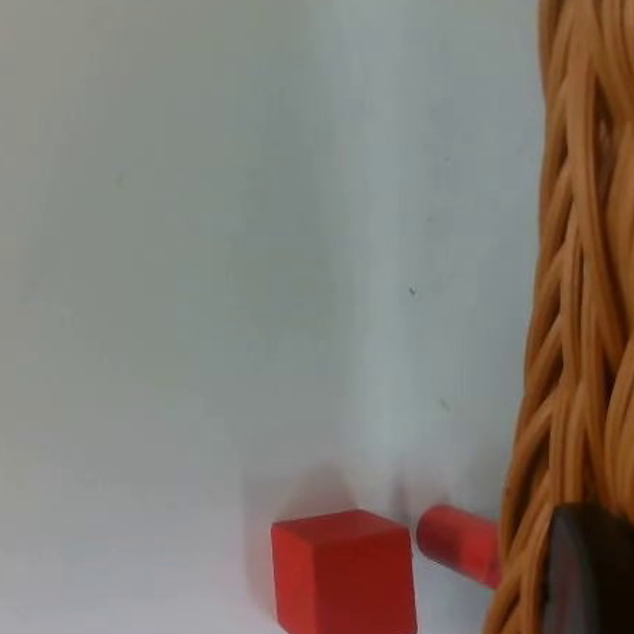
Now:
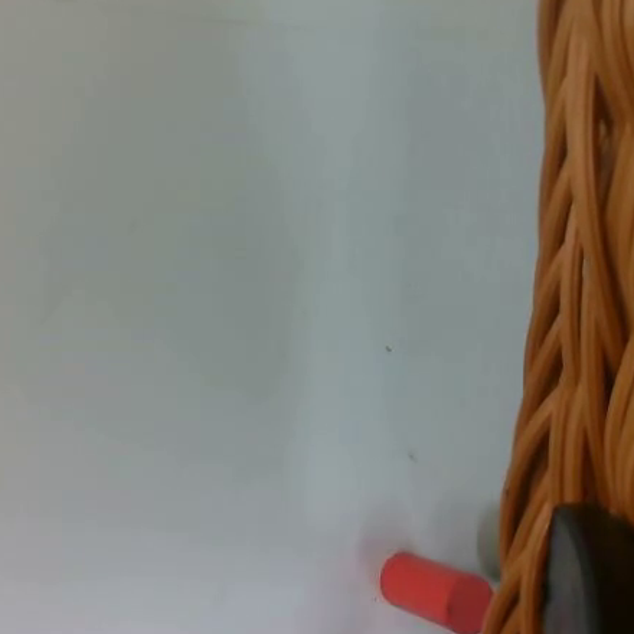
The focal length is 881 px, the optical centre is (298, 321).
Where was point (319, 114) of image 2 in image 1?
[319, 40]
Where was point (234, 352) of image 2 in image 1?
[243, 309]
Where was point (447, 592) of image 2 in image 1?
[485, 546]
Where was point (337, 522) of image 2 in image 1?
[367, 479]
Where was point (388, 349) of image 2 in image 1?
[410, 292]
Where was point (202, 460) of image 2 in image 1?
[217, 426]
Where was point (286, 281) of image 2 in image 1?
[294, 228]
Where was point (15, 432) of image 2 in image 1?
[15, 413]
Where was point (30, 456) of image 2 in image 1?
[34, 436]
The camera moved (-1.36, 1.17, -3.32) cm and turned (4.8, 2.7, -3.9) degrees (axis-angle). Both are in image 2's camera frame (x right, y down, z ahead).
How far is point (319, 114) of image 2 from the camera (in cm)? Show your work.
Match in image 1: (319, 40)
Lens distortion: small
Without the rotation = (319, 40) rotated by (-4.8, -2.7, 3.9) degrees = (294, 120)
Disparity in x = 294 - 319 = -25 px
Pixels from centre = 294 - 298 = -4 px
Depth = (focal length · move right - pixels from centre · move ahead) / disparity = (881 · (-1.36) - (-4) · (-3.32)) / (-25) = (-1198.16 - 13.28) / (-25) = -1211.44 / (-25) = 48.5 cm
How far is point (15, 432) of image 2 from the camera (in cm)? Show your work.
Match in image 1: (15, 413)
Lens distortion: small
Without the rotation = (15, 413) rotated by (-4.8, -2.7, 3.9) degrees = (-43, 469)
Disparity in x = -43 - 15 = -58 px
Pixels from centre = -43 - 298 = -341 px
Depth = (focal length · move right - pixels from centre · move ahead) / disparity = (881 · (-1.36) - (-341) · (-3.32)) / (-58) = (-1198.16 - 1132.12) / (-58) = -2330.28 / (-58) = 40.2 cm
